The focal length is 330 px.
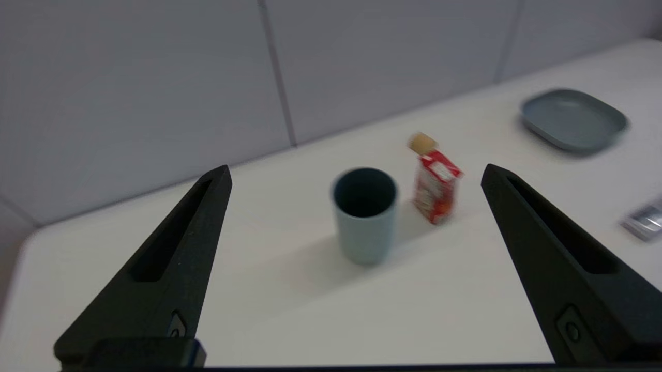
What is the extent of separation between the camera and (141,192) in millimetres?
519

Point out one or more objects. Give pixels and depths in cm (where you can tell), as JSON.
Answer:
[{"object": "cup", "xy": [364, 214]}, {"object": "milk", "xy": [436, 194], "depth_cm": 41.0}]

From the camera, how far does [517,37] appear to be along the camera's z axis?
58.7 centimetres

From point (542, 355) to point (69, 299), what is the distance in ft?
1.809

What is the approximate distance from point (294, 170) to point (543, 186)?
0.370 meters

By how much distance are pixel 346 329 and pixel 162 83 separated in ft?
1.219

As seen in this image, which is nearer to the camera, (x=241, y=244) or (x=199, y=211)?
(x=199, y=211)

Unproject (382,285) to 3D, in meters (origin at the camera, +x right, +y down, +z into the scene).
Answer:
(0.055, 0.113, 0.394)

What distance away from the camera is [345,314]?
376 mm

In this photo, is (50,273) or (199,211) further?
(50,273)

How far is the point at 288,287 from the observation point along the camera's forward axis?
0.404 m

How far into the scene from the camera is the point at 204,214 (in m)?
0.093

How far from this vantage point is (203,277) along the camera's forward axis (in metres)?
0.090

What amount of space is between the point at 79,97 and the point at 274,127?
248 mm

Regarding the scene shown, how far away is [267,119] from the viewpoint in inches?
20.25

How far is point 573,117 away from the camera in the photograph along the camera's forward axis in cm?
56.5

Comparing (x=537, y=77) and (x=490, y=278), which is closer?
(x=490, y=278)

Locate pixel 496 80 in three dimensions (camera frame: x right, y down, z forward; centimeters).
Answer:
(31.3, -21.4, 64.6)
